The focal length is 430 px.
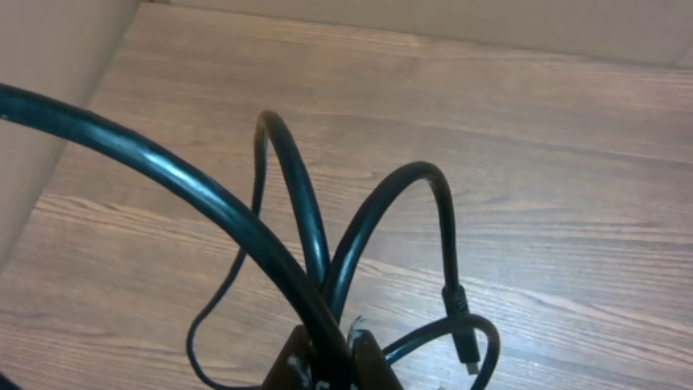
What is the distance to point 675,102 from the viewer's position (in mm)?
614

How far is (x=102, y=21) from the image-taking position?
2.269 ft

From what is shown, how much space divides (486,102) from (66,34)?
2.077 feet

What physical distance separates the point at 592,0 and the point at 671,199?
0.283 metres

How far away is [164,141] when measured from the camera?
0.644 meters

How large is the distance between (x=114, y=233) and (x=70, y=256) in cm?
6.5

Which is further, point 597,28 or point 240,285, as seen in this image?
point 597,28

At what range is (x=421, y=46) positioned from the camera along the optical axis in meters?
0.682

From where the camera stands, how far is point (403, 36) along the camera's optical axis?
27.30 inches

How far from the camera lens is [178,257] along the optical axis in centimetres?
57.1

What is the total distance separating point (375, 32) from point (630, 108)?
1.299ft

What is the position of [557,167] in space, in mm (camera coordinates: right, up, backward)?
(288, 37, -586)

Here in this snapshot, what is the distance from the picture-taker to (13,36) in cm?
55.4

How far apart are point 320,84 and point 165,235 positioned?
0.317 meters

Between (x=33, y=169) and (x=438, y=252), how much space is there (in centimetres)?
58.6

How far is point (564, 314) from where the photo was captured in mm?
512

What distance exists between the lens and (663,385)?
0.476m

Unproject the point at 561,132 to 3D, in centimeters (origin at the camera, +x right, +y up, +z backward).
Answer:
(30.4, 8.9, -60.7)

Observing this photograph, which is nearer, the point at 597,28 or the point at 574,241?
the point at 574,241

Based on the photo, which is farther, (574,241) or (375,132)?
(375,132)

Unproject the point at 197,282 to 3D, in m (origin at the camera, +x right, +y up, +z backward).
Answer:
(-0.194, -0.114, -0.556)
